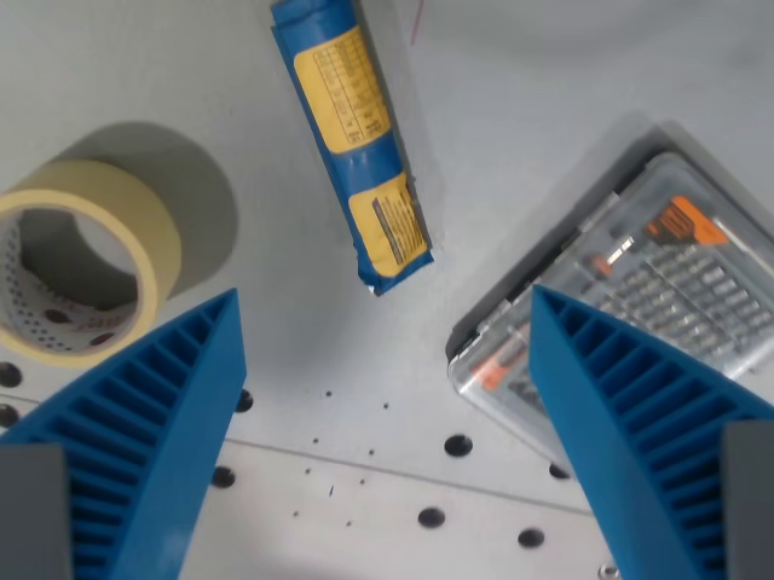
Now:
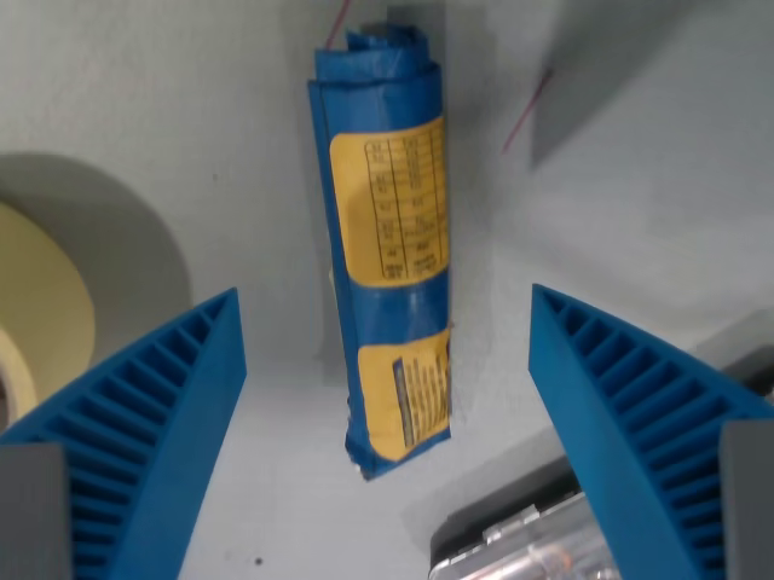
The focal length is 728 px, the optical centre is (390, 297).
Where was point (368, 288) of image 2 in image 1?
[342, 153]
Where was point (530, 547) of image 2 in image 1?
[510, 330]
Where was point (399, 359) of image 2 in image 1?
[375, 199]
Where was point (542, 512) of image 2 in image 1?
[512, 302]
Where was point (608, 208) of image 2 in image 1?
[493, 66]
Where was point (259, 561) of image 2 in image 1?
[329, 393]
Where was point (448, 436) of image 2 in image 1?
[431, 260]
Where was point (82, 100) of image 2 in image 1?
[138, 80]
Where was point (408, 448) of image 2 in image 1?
[400, 266]
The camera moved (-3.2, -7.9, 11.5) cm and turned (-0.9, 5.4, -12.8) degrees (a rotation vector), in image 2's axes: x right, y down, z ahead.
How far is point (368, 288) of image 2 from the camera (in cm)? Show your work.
Same point in image 1: (342, 153)
Lens distortion: small
Without the rotation = (342, 153) rotated by (0.9, -5.4, 12.8) degrees = (308, 125)
Parallax in y = 125 − 288 = -163 px
Pixels from centre = 125 − 297 = -172 px
Depth = (focal length × move down − pixels from centre × move ahead) ÷ parallax = (728 × (-7.9) − (-172) × 11.5) ÷ (-163) = (-5751.2 − (-1978)) ÷ (-163) = -3773.2 ÷ (-163) = 23.1 cm
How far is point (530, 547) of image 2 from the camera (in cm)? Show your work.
Same point in image 1: (510, 330)
Lens distortion: small
Without the rotation = (510, 330) rotated by (0.9, -5.4, 12.8) degrees = (432, 336)
Parallax in y = 336 − 547 = -211 px
Pixels from centre = 336 − 297 = 39 px
Depth = (focal length × move down − pixels from centre × move ahead) ÷ parallax = (728 × (-7.9) − 39 × 11.5) ÷ (-211) = (-5751.2 − 448.5) ÷ (-211) = -6199.7 ÷ (-211) = 29.4 cm
